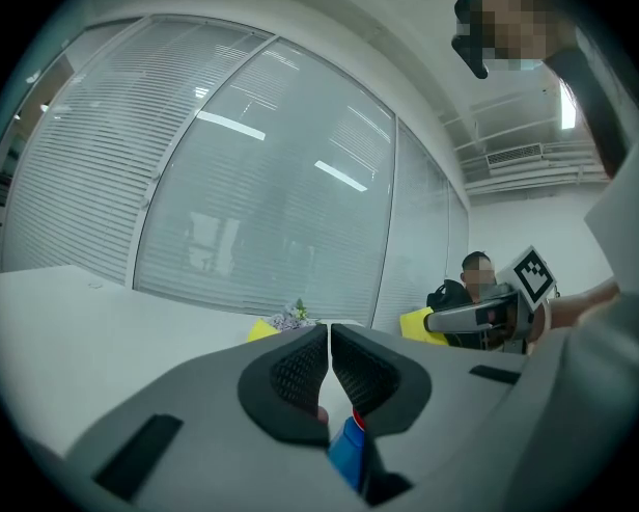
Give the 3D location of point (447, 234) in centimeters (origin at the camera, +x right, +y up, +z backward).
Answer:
(142.6, 23.4, -144.2)

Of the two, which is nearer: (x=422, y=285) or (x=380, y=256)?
(x=380, y=256)

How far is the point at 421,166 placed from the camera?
3.805ft

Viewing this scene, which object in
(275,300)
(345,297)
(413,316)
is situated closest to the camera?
(413,316)

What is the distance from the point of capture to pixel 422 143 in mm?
1188

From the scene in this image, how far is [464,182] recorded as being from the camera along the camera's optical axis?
199.7 cm

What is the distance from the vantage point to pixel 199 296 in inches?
17.83

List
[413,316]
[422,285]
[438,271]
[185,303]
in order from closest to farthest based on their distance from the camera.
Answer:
[413,316] → [185,303] → [422,285] → [438,271]

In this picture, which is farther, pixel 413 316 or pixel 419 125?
pixel 419 125

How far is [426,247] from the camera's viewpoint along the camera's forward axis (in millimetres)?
1159

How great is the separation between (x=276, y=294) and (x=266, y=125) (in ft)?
2.287

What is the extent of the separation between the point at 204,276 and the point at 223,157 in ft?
1.401

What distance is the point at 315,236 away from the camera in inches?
25.79

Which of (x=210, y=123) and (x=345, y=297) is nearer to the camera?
(x=210, y=123)

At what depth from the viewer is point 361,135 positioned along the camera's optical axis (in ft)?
2.535

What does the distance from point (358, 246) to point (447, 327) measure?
648 millimetres

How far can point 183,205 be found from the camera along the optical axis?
41.1 centimetres

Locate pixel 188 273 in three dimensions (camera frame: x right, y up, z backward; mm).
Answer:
(-432, -61, -433)

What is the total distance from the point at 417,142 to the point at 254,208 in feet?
5.332

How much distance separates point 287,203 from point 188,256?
0.403 meters

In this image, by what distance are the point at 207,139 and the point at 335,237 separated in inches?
25.79

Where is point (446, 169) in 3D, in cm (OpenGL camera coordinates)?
(163.1, 110.0, -151.0)

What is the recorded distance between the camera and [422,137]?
1215mm
